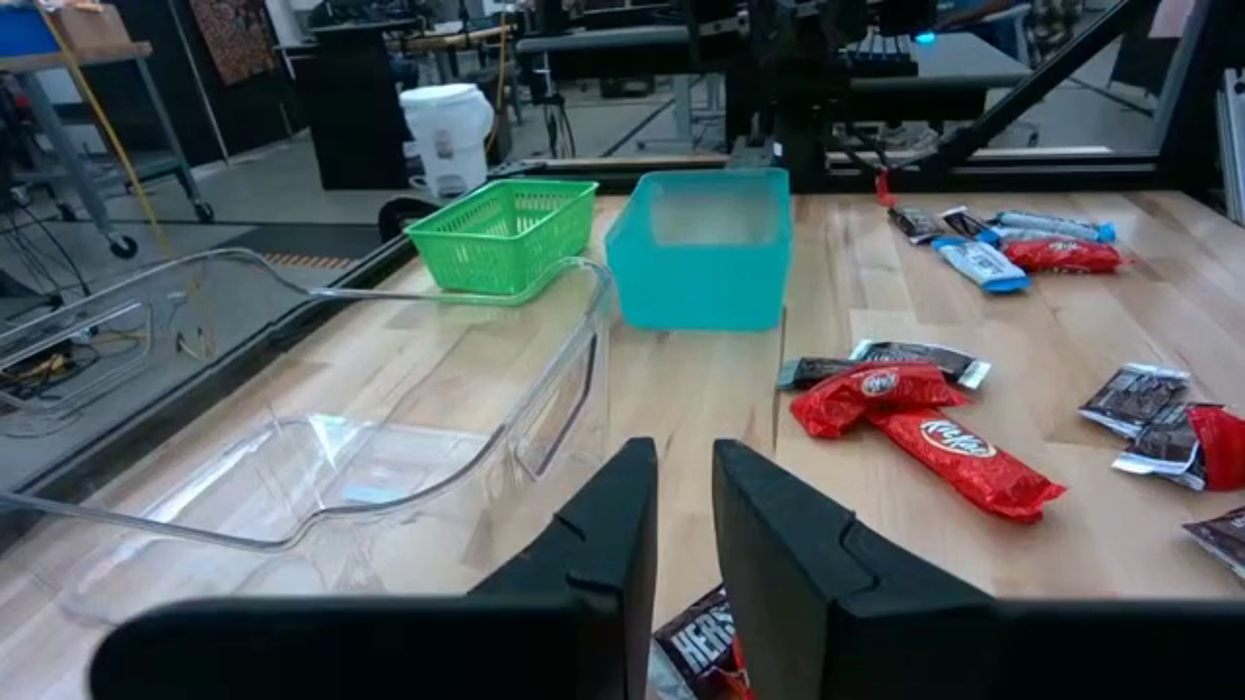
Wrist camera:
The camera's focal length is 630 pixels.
If every pixel's y were replaced by height minus y, which side would the red candy bar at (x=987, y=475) land on, left or right? Answer: Right
In a selfie-style mirrored version of this photo, is the red candy bar on the right side? Answer: No
